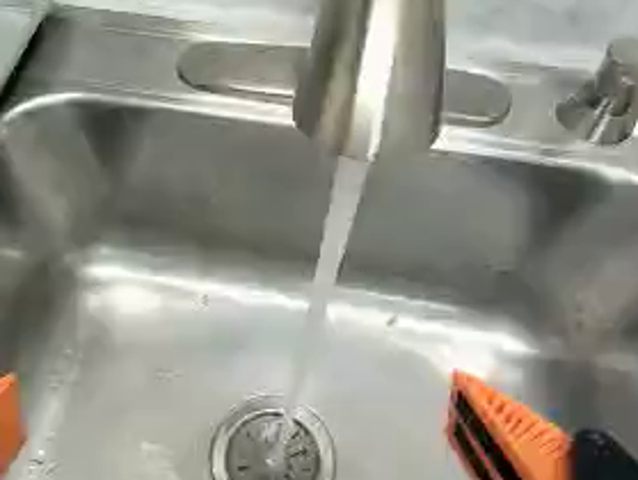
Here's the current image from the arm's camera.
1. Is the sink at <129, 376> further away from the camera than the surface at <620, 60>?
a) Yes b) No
a)
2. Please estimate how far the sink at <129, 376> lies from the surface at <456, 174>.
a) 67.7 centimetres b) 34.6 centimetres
b)
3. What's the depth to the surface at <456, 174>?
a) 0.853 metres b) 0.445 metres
b)
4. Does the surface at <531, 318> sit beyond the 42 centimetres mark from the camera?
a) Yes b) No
a)
